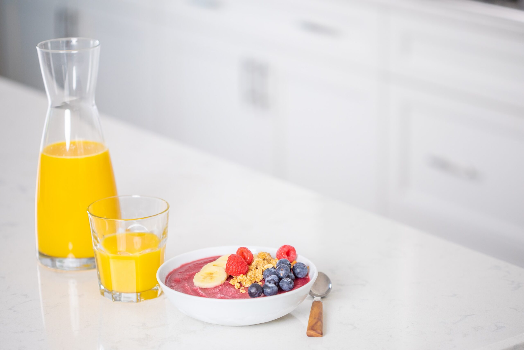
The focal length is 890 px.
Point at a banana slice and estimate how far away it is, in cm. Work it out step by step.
Position in the image: (209, 276)
Opposite edges: (193, 281), (225, 273)
Size in pixels = √((225 - 193)² + (281 - 273)²) = 33 px
True size ≈ 3.4 cm
Depth = focal length × true size / size in pixels = 890 × 3.4 / 33 = 91.7 cm
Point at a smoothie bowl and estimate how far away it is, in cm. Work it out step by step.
Position in the image: (234, 288)
Opposite edges: (158, 282), (309, 288)
Size in pixels = √((309 - 158)² + (288 - 282)²) = 151 px
True size ≈ 14.9 cm
Depth = focal length × true size / size in pixels = 890 × 14.9 / 151 = 87.8 cm
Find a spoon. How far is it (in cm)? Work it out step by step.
Position in the image: (317, 305)
Opposite edges: (313, 336), (323, 272)
Size in pixels = √((323 - 313)² + (336 - 272)²) = 65 px
True size ≈ 6.6 cm
Depth = focal length × true size / size in pixels = 890 × 6.6 / 65 = 90.4 cm
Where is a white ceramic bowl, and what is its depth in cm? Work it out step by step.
Position in the image: (234, 305)
Opposite edges: (161, 286), (303, 299)
Size in pixels = √((303 - 161)² + (299 - 286)²) = 143 px
True size ≈ 13.8 cm
Depth = focal length × true size / size in pixels = 890 × 13.8 / 143 = 85.9 cm
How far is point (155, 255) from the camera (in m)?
0.93
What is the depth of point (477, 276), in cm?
99.2
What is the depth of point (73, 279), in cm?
99.1
